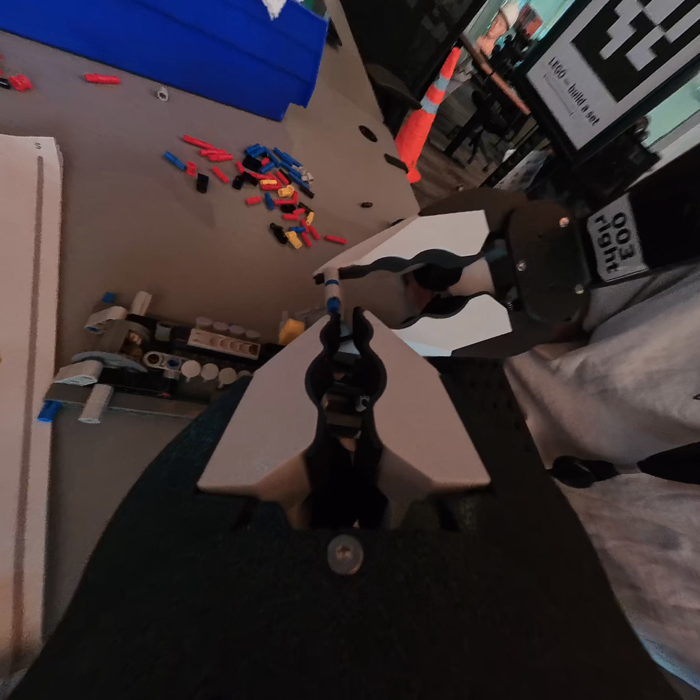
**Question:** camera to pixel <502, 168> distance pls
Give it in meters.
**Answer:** Roughly 0.65 meters.

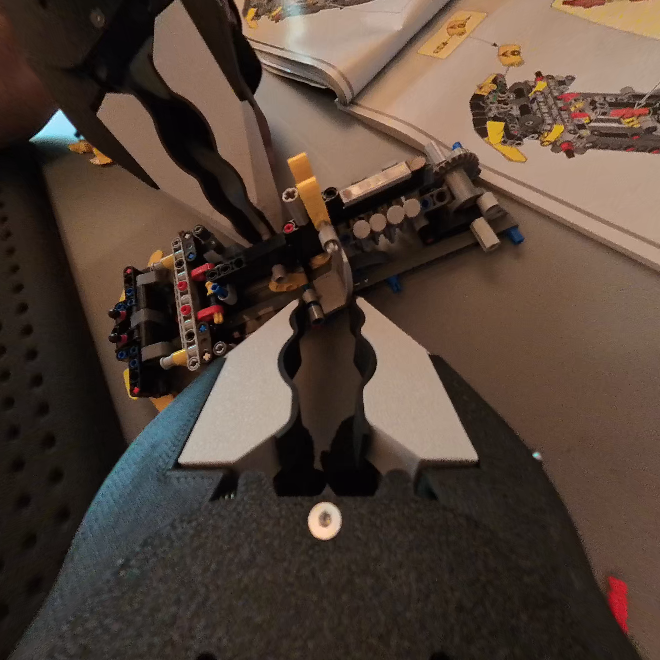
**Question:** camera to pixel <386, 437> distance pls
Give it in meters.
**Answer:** Roughly 0.07 meters.

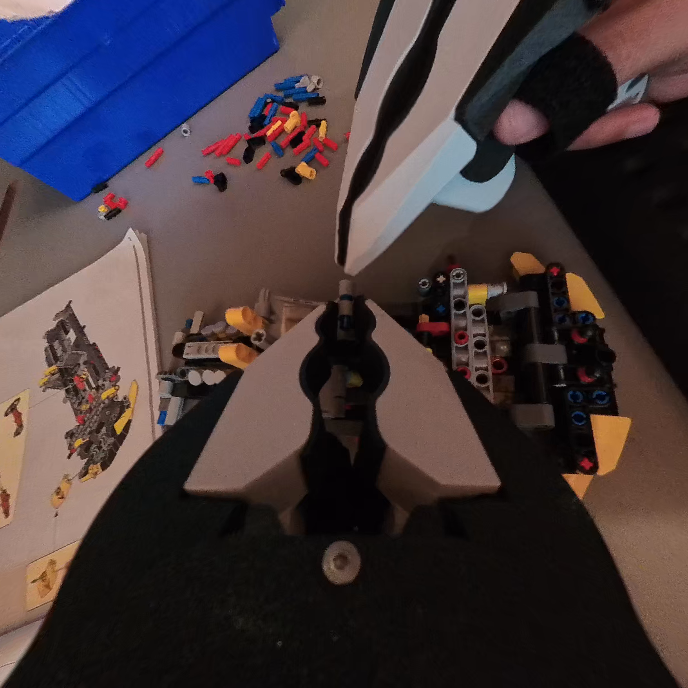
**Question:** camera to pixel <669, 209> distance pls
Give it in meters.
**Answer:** Roughly 0.13 meters.

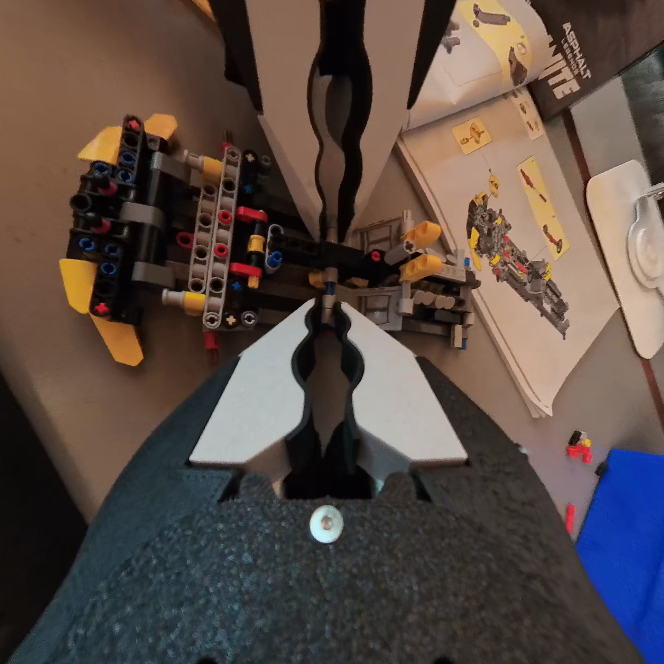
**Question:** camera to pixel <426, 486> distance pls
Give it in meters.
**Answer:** Roughly 0.06 meters.

